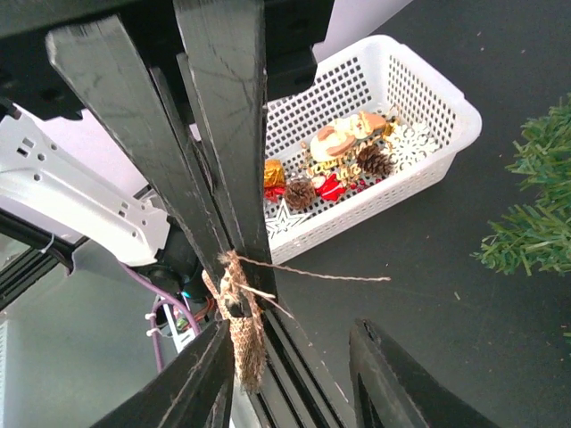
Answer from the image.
Measured from the fingertips in the gripper frame, the brown burlap ornament near <246, 330> lies 1.2 centimetres to the left, 0.5 centimetres up and 0.3 centimetres back.
In the gripper's forward direction, the gap from the tips to the tree measures 10.7 centimetres.
